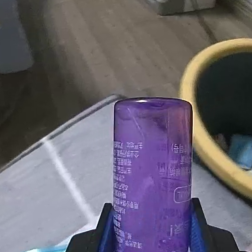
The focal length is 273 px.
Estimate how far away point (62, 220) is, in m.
0.248
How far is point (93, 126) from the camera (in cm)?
30.8
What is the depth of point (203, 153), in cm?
26.0
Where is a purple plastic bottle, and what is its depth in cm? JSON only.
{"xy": [151, 199], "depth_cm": 9.7}
